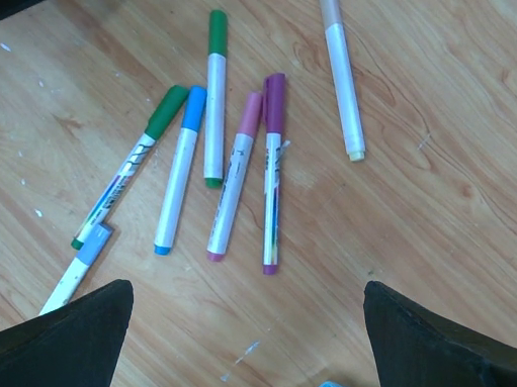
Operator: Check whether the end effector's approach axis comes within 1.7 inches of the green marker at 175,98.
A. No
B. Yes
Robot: A
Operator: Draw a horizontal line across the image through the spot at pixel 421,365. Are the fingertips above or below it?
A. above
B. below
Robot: A
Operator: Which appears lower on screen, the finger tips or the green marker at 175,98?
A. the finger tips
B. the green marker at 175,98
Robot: A
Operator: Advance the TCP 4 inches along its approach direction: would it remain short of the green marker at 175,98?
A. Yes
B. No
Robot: A
